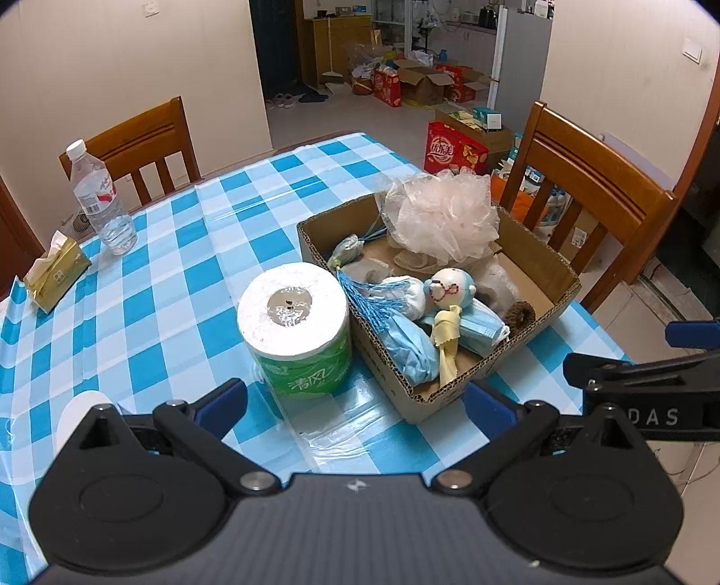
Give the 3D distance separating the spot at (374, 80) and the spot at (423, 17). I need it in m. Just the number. 1.37
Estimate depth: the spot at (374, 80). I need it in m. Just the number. 2.79
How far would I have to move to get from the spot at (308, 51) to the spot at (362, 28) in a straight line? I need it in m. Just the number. 0.64
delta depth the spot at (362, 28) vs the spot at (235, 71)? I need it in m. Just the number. 1.21
